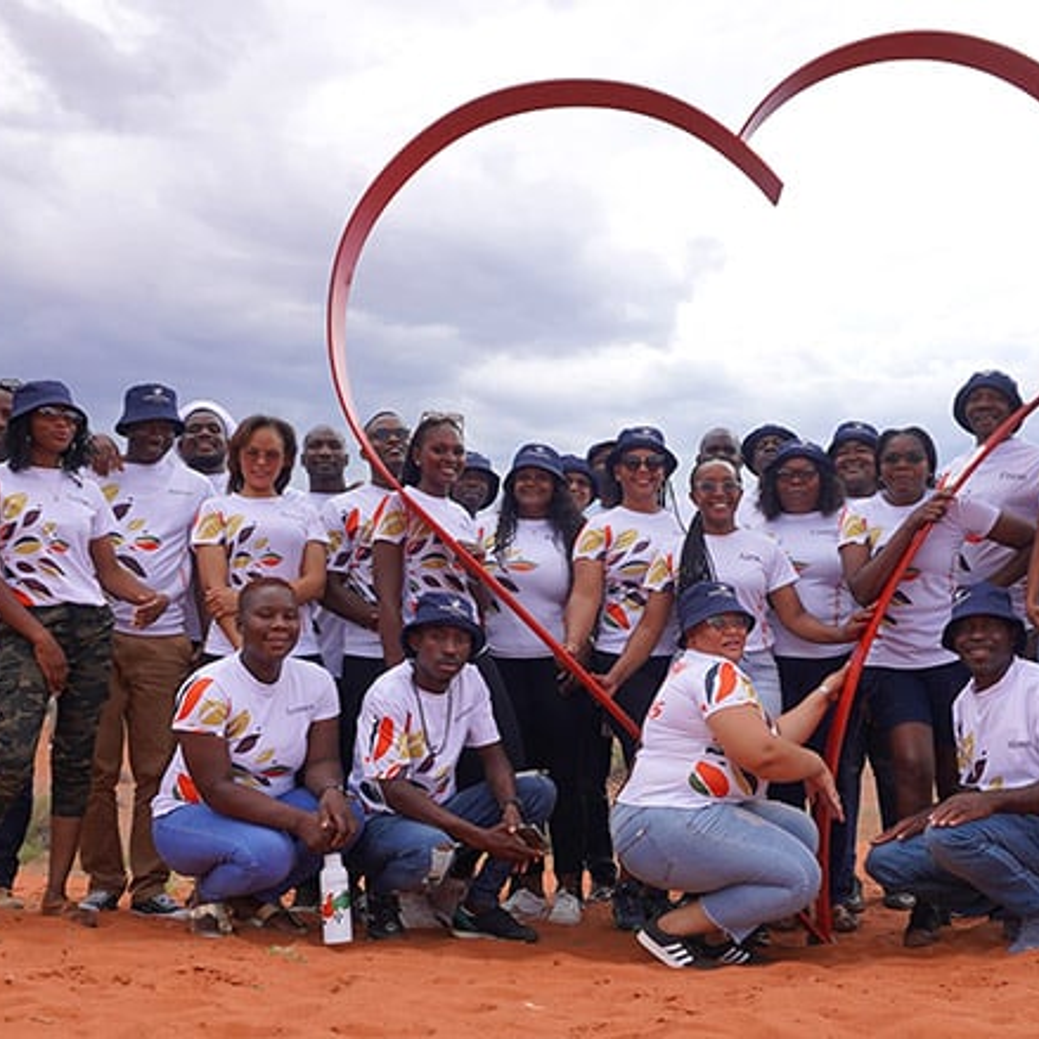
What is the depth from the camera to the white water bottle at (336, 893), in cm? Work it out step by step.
Opposite edges: (331, 853), (338, 945)
Real size parallel to the image plane ≈ 34.8 cm
Size in the image = √((338 − 331)² + (945 − 853)²) = 92 px
Focal length ≈ 1390 px
Depth = focal length × real size / size in the image = 1390 × 34.8 / 92 = 525.8 cm
